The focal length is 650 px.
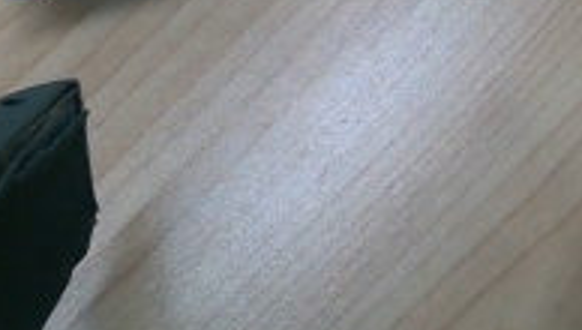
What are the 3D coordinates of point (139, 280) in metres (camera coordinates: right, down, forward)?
(-0.027, 0.020, 0.117)

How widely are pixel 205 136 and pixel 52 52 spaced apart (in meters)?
0.04

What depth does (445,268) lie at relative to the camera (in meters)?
0.12

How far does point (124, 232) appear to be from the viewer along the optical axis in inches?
4.72

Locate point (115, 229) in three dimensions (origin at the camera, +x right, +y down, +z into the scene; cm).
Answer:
(-3.2, 1.2, 12.0)

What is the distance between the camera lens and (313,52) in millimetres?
134

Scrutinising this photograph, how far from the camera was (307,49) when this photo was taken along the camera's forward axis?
0.13 meters

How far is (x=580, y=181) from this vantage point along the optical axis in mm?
122

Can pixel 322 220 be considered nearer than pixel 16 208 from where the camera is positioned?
No

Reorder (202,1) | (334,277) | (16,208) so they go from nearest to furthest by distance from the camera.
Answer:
1. (16,208)
2. (334,277)
3. (202,1)

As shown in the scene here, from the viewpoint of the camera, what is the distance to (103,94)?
131mm

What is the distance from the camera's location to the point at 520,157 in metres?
0.12

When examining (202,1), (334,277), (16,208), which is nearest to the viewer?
(16,208)

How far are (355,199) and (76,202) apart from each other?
0.05m

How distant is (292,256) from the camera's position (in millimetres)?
118

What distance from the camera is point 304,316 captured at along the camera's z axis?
114 mm

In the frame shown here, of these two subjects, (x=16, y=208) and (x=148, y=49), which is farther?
(x=148, y=49)

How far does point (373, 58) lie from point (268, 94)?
0.02 m

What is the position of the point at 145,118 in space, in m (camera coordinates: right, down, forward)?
(-0.028, -0.009, 0.128)

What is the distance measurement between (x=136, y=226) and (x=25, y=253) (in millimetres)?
40

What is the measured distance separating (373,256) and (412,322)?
1.3 cm

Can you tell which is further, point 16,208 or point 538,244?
point 538,244
